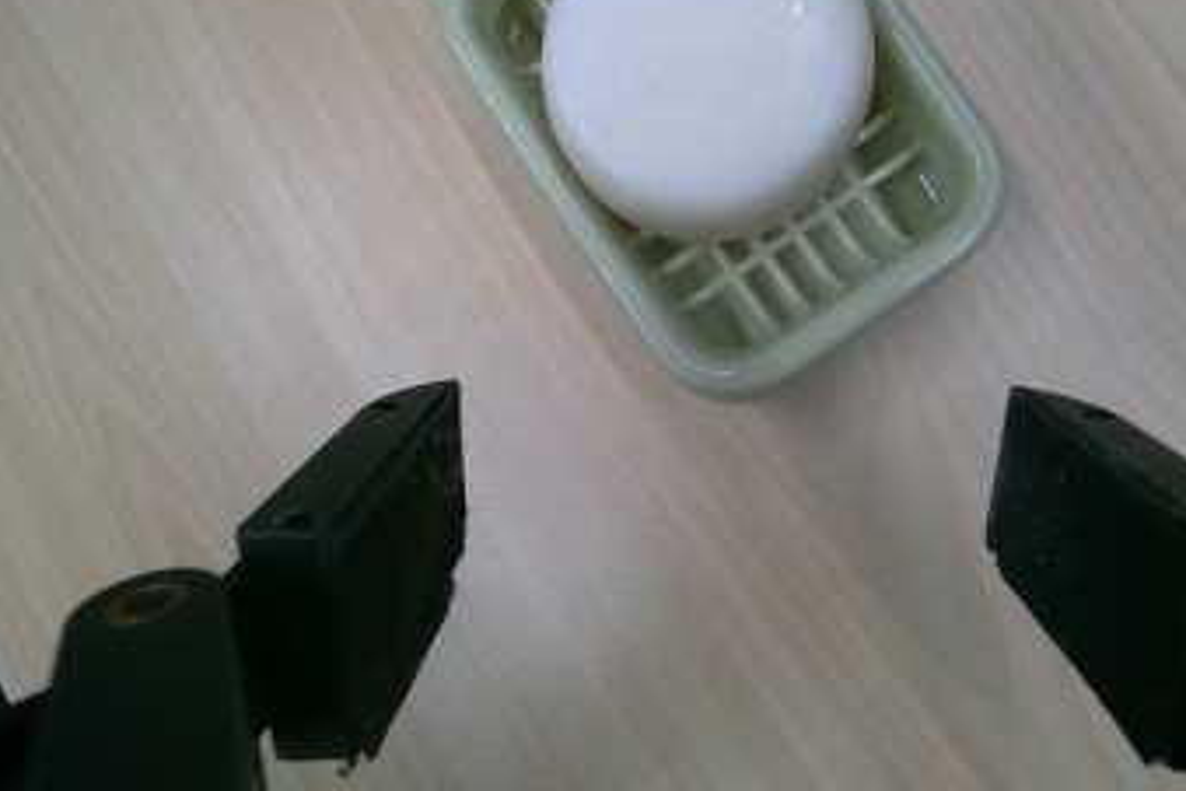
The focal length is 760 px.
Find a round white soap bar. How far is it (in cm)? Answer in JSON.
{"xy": [708, 75], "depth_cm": 14.4}
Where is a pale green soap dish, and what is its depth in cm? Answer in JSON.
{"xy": [806, 323], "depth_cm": 16.1}
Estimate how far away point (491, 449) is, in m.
0.202
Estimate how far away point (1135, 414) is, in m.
0.184
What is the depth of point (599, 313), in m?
0.198
